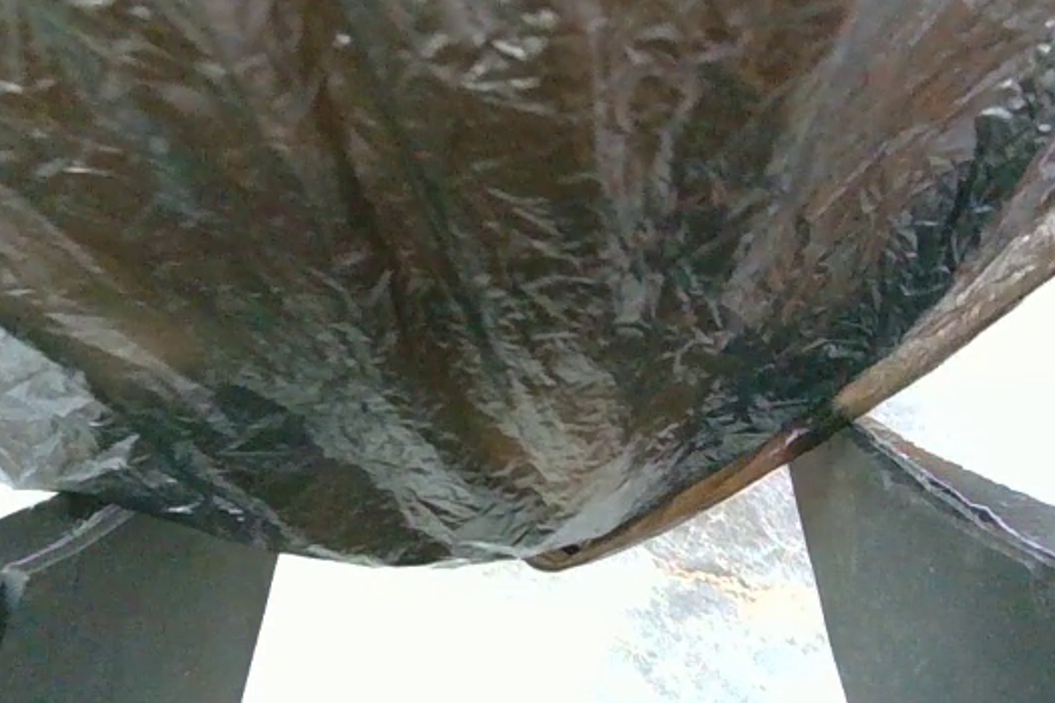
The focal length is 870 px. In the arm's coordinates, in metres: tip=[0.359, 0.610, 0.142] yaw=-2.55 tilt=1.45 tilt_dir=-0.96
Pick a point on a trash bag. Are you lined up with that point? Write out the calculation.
Trash bag: pixel (366, 189)
Going straight down, the gripper lands at: (602, 588)
Error right in the image ≈ 0.002 m
Error up in the image ≈ -0.026 m (measured in the arm's xy plane; from this camera angle, the point appears above the landing spot)
Image right, in the arm's axes = (cos(yaw), sin(yaw)) = (cos(-2.55), sin(-2.55)) = (-0.830, -0.558)
Image up, in the arm's axes = (-sin(yaw), cos(yaw)) = (0.558, -0.830)
Move = error right × image right + error up × image up = 0.002 × (-0.830, -0.558) + (-0.026) × (0.558, -0.830) = (-0.016, 0.020) m
Target = tip + move = (0.359, 0.610) + (-0.016, 0.020) = (0.343, 0.630) m
Distance to move = √((-0.016)² + 0.020²) = 0.026 m
Lined up (within 0.02 m)? 0.026 ≥ 0.02, so no
